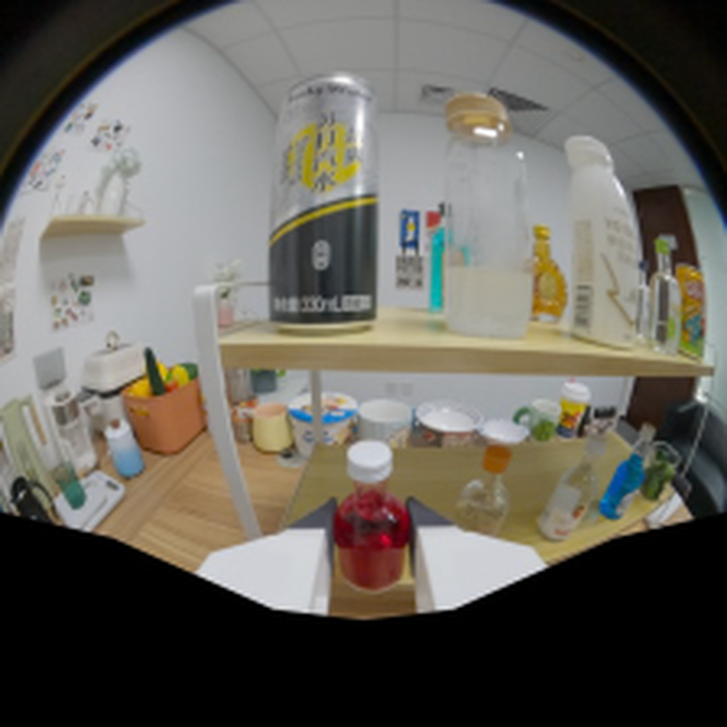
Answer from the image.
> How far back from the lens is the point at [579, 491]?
I'd say 5.9 inches.
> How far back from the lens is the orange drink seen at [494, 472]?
I'd say 6.0 inches.
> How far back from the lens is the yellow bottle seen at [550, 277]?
I'd say 8.3 inches.
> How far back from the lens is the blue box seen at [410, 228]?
I'd say 67.7 inches.
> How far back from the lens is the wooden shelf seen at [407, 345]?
I'd say 4.2 inches.
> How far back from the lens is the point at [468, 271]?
I'd say 4.7 inches.
